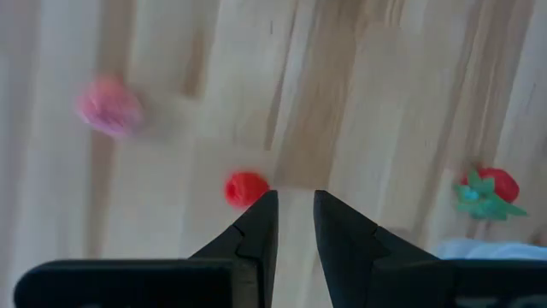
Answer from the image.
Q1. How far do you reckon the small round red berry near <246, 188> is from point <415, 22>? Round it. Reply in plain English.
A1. The vector from the small round red berry near <246, 188> to point <415, 22> has a length of 16 cm.

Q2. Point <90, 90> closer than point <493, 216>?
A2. yes

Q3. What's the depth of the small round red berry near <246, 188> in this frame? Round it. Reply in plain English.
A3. From where the picture was taken, the small round red berry near <246, 188> is about 17 cm away.

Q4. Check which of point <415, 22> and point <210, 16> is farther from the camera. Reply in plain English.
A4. Of point <415, 22> and point <210, 16>, the camera is farther from point <415, 22>.

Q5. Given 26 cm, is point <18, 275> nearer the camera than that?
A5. yes

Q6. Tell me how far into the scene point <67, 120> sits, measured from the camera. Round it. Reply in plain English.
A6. The camera depth at point <67, 120> is 15 cm.

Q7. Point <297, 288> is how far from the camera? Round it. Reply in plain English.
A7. The range from the camera to point <297, 288> is 19 cm.

